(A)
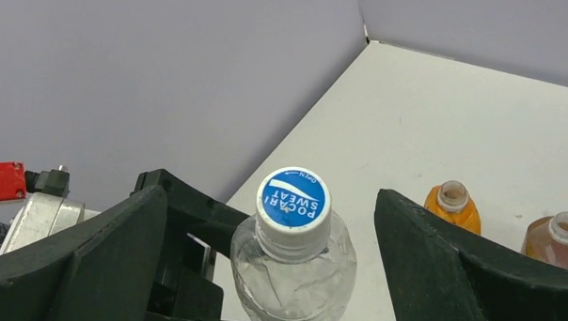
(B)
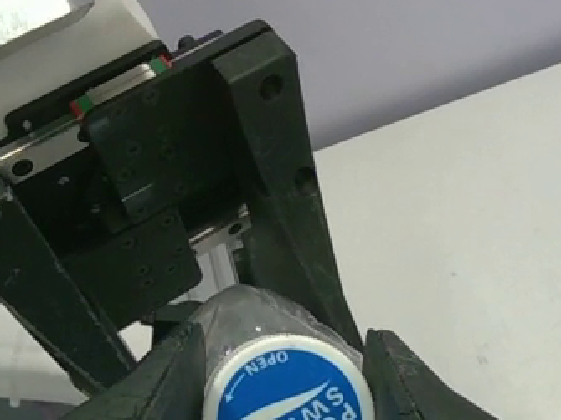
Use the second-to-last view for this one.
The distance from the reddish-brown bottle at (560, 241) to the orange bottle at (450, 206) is 0.110 m.
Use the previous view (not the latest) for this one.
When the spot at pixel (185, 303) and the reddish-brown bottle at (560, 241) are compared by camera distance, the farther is the reddish-brown bottle at (560, 241).
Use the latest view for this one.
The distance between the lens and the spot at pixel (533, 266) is 0.618 m.
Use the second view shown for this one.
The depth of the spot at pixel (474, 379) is 0.570 m.
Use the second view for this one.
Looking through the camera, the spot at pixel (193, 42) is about 0.217 m away.
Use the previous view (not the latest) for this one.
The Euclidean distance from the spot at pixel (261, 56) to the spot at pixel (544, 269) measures 0.706 m.
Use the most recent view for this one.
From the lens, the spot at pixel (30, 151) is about 0.200 m away.
